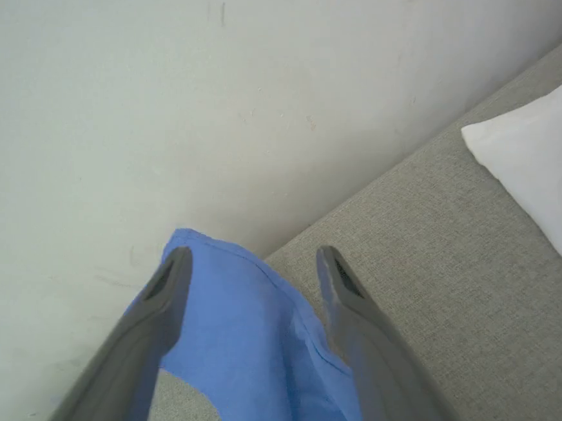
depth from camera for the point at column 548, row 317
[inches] That's 6.4in.
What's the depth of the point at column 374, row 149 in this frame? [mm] Its depth is about 376mm.
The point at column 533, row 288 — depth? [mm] About 173mm.
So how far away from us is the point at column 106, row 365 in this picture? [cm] It's about 5.9cm away.
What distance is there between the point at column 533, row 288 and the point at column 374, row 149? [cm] Around 23.3cm.
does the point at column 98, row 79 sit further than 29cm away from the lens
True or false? false
